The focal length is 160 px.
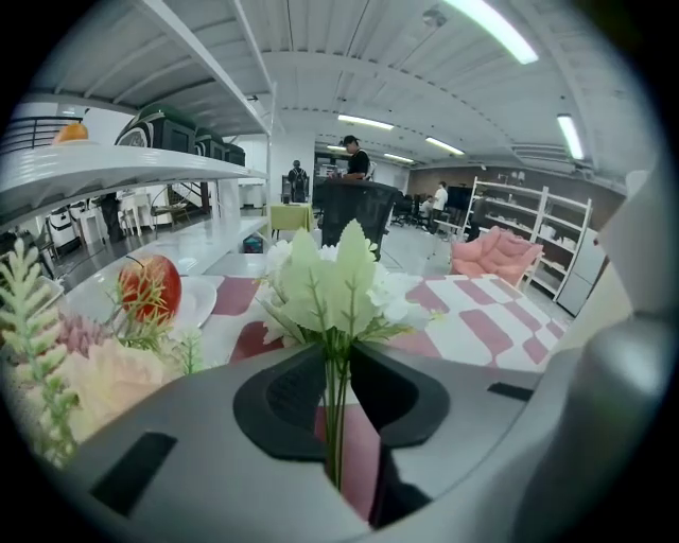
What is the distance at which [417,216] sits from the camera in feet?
17.04

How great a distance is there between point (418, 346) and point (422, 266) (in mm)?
2478

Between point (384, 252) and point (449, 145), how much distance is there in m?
3.52

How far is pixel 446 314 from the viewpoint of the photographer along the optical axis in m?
0.20

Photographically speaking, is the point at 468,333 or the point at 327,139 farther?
the point at 327,139

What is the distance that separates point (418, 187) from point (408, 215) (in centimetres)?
114.9

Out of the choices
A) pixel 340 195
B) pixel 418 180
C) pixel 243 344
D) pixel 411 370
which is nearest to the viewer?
pixel 411 370

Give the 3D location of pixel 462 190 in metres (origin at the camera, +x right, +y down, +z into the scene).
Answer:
(3.921, -2.381, 3.989)

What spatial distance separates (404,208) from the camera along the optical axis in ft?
17.29

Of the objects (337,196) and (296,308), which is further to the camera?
(337,196)

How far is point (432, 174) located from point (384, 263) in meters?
5.21

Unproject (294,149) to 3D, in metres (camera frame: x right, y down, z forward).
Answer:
(-1.251, -3.454, 4.015)

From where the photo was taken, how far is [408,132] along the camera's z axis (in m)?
3.40

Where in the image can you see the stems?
(335, 423)

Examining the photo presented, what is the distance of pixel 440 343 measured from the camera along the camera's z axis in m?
0.15

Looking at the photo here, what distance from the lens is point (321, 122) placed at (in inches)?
132.92

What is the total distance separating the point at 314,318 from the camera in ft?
0.34

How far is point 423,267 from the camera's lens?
7.480 ft
